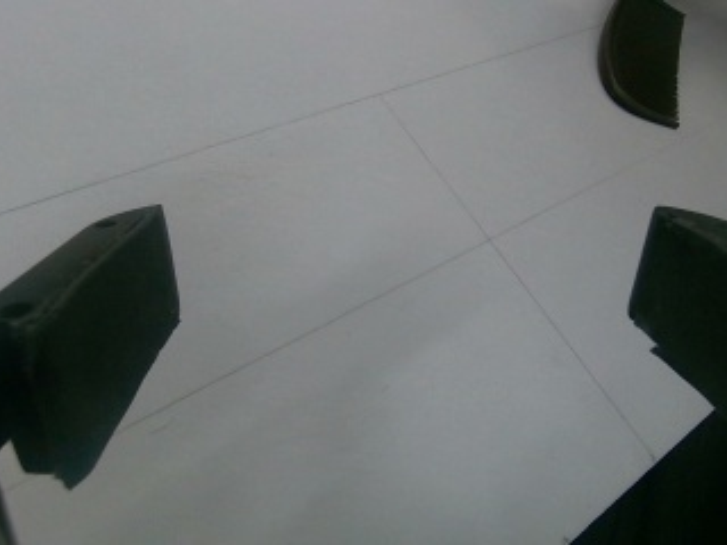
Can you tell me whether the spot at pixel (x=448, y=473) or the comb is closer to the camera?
the spot at pixel (x=448, y=473)

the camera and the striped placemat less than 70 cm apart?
This photo doesn't show any striped placemat.

